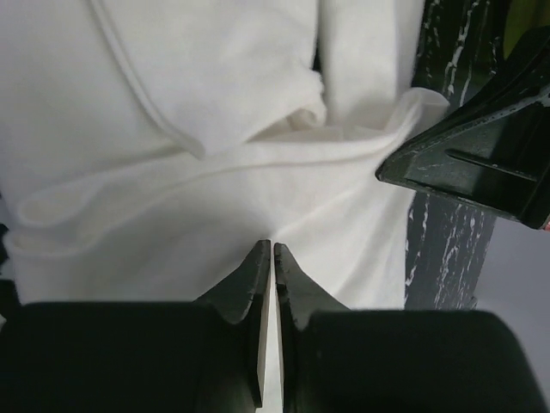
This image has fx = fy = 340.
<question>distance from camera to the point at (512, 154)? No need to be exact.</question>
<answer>180 mm</answer>
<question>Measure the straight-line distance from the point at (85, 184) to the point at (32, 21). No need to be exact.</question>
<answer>43 mm</answer>
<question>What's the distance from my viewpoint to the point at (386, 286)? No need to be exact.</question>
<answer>252 mm</answer>
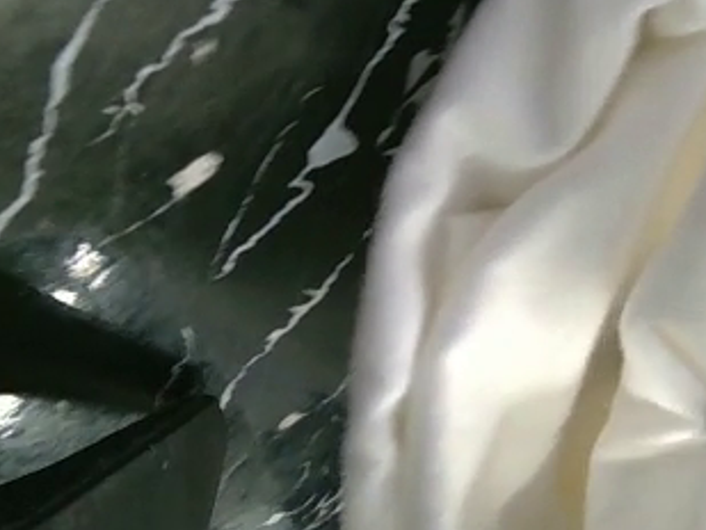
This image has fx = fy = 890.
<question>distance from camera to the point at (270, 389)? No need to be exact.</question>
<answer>170 mm</answer>
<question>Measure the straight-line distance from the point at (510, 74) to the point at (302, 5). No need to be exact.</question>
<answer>28 mm</answer>
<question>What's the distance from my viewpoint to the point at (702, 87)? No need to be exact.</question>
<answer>112 mm</answer>
